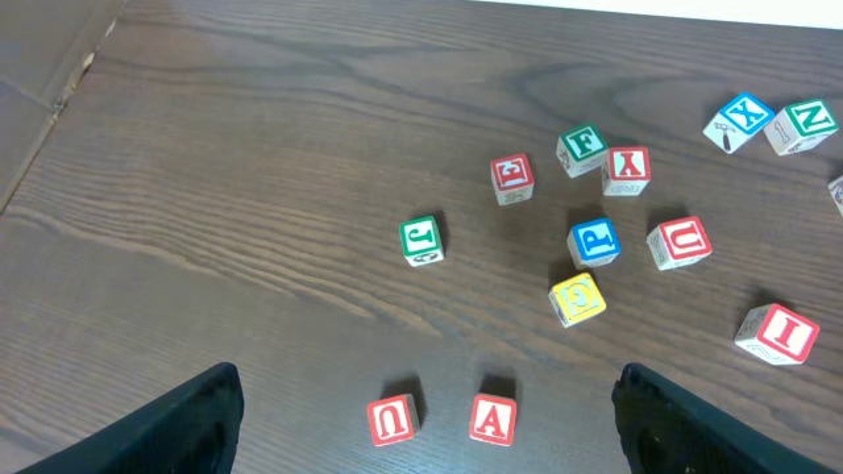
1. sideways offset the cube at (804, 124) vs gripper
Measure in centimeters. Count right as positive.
29.6
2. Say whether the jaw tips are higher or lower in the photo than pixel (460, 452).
higher
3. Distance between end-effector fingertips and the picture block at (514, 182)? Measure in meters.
0.281
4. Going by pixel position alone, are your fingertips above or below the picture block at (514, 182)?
below
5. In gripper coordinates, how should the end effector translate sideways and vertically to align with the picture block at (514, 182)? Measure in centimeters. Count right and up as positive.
(7.4, -4.3)
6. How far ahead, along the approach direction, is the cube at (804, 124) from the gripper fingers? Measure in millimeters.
265
